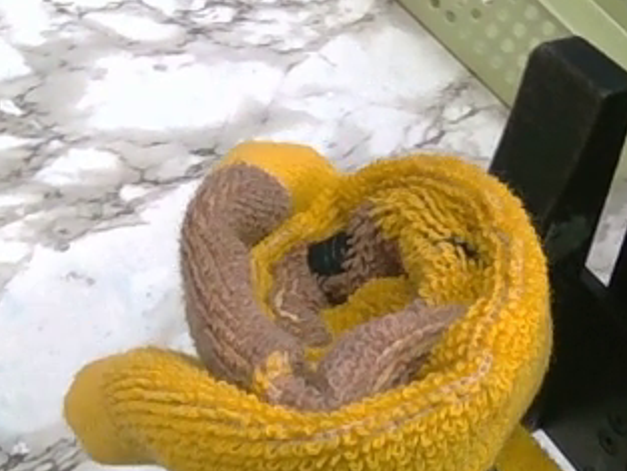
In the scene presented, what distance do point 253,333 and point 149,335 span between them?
1.070 ft

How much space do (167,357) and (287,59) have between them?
1.561 ft

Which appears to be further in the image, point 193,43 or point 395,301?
point 193,43

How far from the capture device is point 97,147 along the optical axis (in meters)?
0.47

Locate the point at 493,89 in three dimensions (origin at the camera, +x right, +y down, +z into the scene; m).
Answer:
(0.129, -0.103, 0.621)

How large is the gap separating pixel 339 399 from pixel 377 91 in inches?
19.67

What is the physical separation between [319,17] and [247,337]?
0.52 m

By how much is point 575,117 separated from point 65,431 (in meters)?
0.29

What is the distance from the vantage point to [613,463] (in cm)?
18.5

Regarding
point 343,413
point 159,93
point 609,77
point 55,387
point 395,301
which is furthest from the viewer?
point 159,93

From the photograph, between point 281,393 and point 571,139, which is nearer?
point 281,393

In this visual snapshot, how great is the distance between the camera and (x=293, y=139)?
1.730 ft

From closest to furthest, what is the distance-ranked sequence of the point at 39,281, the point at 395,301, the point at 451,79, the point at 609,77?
the point at 395,301 < the point at 609,77 < the point at 39,281 < the point at 451,79

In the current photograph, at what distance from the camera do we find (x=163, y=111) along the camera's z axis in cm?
50.2

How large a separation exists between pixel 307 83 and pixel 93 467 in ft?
0.93

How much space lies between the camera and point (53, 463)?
370 millimetres

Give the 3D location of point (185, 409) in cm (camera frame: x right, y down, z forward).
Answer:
(-1.4, 1.9, 9.6)

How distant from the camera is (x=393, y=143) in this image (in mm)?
559

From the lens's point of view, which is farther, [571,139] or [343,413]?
[571,139]

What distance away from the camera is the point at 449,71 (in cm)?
62.0

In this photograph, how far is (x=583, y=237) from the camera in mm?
169

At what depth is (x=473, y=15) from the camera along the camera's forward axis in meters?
0.60

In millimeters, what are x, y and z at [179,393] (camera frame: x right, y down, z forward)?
(-15, 18, 98)
